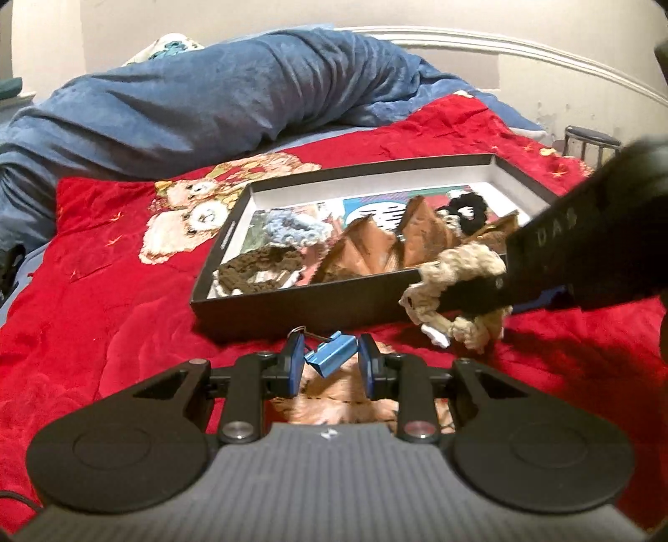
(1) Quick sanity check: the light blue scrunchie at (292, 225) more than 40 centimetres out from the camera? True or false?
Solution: False.
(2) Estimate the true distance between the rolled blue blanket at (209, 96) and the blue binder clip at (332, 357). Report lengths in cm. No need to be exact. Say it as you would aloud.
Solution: Sixty centimetres.
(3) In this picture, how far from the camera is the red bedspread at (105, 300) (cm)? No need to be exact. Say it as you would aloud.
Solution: Twenty-five centimetres.
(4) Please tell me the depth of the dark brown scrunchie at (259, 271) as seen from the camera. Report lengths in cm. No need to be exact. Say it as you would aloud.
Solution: Twenty-four centimetres.
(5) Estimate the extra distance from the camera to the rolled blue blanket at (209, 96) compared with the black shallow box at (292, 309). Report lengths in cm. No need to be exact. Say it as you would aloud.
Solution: Thirty-four centimetres.
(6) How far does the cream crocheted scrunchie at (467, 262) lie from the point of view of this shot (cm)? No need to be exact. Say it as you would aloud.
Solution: Sixteen centimetres.
